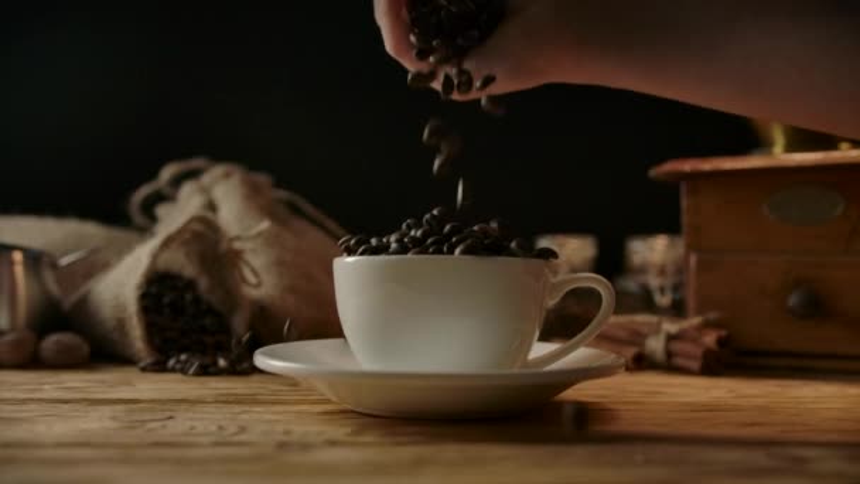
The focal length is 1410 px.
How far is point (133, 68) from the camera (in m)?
1.092
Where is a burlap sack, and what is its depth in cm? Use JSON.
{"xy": [263, 244], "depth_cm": 85.2}
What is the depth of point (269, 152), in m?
1.102
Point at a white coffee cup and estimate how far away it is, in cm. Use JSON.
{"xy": [456, 312], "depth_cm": 56.2}
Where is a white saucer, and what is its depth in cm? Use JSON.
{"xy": [432, 385], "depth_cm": 53.3}
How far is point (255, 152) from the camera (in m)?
1.102
